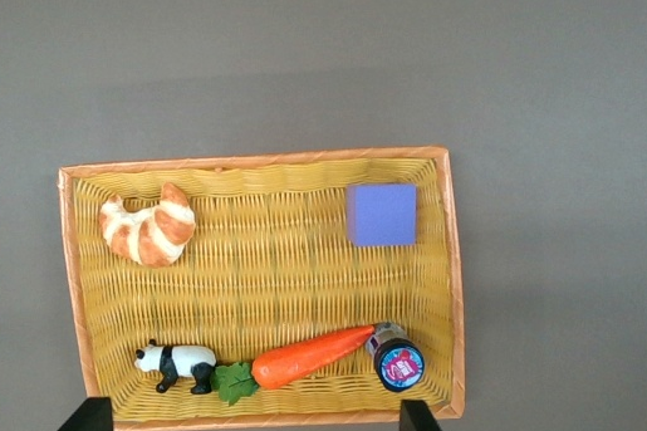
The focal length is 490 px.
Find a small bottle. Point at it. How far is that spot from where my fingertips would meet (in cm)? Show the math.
Where the fingertips would meet: pixel (256, 428), depth ≈ 16.4 cm
Small bottle: pixel (398, 358), depth ≈ 47.7 cm
Forward = object depth - fingertip depth = 47.7 - 16.4 = 31.3 cm
Right of the fingertips ≈ 12.0 cm
Down from the fingertips ≈ 5.0 cm
Straight-line distance = sqrt(forward^2 + right^2 + down^2) = sqrt(31.3^2 + 12.0^2 + 5.0^2) = 33.9 cm
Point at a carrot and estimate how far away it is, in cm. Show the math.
Position in the image: (284, 365)
Edge pixels: (254, 377), (373, 329)
Size in pixels = sqrt((373 - 254)^2 + (377 - 329)^2) = 128 px
Physical size ≈ 14.1 cm
Distance from the camera = focal length * physical size / size in pixels = 490 * 14.1 / 128 = 54.0 cm
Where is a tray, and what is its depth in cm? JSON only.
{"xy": [270, 275], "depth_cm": 55.5}
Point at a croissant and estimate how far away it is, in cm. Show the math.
Position in the image: (152, 235)
Edge pixels: (105, 239), (194, 217)
Size in pixels = sqrt((194 - 105)^2 + (239 - 217)^2) = 92 px
Physical size ≈ 9.7 cm
Distance from the camera = focal length * physical size / size in pixels = 490 * 9.7 / 92 = 51.7 cm
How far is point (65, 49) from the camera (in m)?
0.536
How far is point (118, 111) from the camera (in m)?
0.542
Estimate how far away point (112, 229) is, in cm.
51.1
